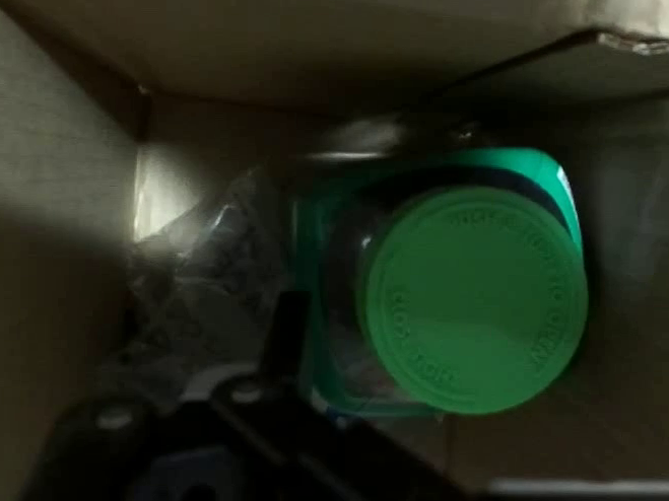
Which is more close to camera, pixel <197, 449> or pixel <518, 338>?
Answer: pixel <197, 449>
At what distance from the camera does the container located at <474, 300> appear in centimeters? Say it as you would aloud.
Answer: eighteen centimetres
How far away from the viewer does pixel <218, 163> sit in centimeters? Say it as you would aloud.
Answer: thirty-two centimetres
